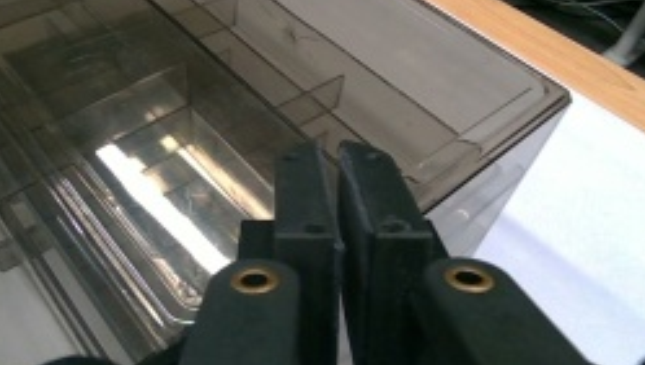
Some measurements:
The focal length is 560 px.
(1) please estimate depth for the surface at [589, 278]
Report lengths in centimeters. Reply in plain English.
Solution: From the viewpoint of this photo, the surface at [589, 278] is 25.1cm away.
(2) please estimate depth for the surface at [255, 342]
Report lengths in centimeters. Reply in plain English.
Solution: From the viewpoint of this photo, the surface at [255, 342] is 6.2cm away.
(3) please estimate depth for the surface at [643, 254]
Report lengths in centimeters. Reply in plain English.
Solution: From the viewpoint of this photo, the surface at [643, 254] is 26.6cm away.
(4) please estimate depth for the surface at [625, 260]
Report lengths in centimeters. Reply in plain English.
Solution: From the viewpoint of this photo, the surface at [625, 260] is 26.2cm away.
